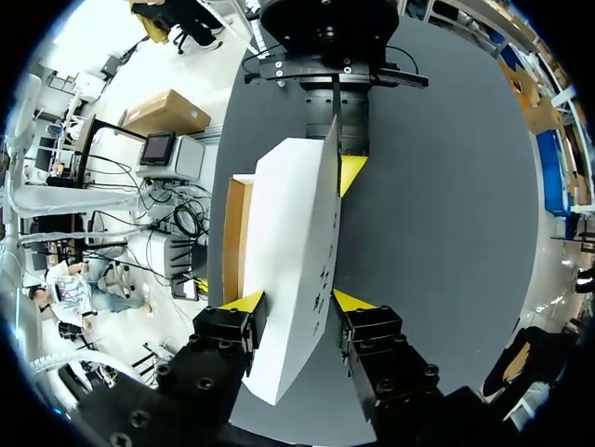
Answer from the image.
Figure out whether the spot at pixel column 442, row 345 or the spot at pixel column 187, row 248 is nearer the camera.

spot at pixel column 442, row 345

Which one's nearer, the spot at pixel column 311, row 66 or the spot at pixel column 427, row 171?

spot at pixel column 311, row 66

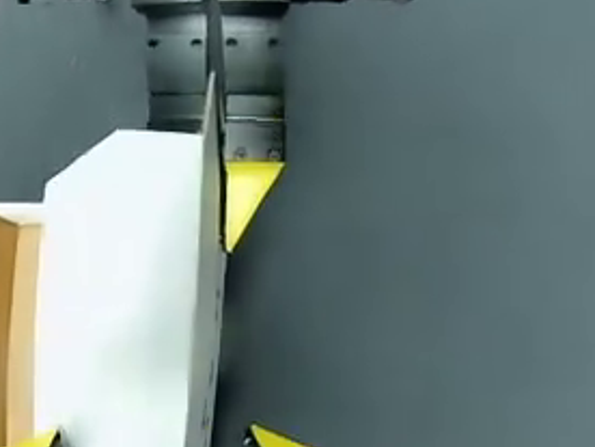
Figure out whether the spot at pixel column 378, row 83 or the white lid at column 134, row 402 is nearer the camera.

white lid at column 134, row 402

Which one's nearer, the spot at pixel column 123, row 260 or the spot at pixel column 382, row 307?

spot at pixel column 123, row 260

